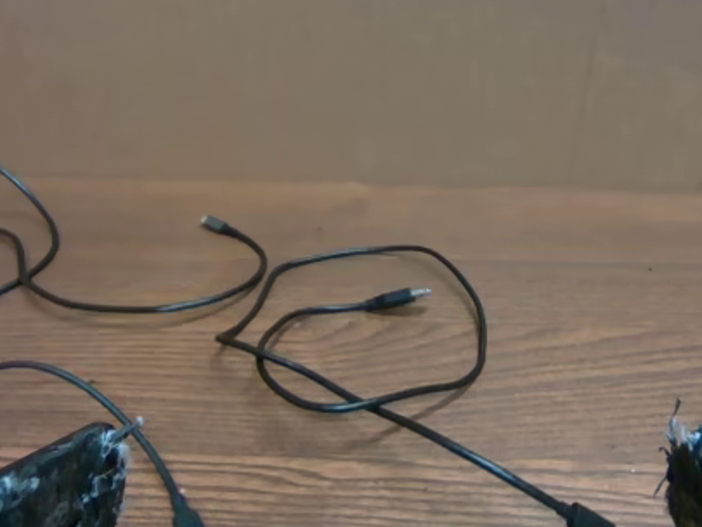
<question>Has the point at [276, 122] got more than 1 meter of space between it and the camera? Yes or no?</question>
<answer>no</answer>
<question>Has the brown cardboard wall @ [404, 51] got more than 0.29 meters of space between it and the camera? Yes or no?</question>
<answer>yes</answer>
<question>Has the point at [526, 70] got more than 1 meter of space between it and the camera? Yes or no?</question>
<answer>no</answer>
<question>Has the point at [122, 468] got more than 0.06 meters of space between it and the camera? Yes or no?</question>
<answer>yes</answer>
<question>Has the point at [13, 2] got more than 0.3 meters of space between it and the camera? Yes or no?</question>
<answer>yes</answer>
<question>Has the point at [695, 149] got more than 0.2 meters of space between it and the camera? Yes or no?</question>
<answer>yes</answer>
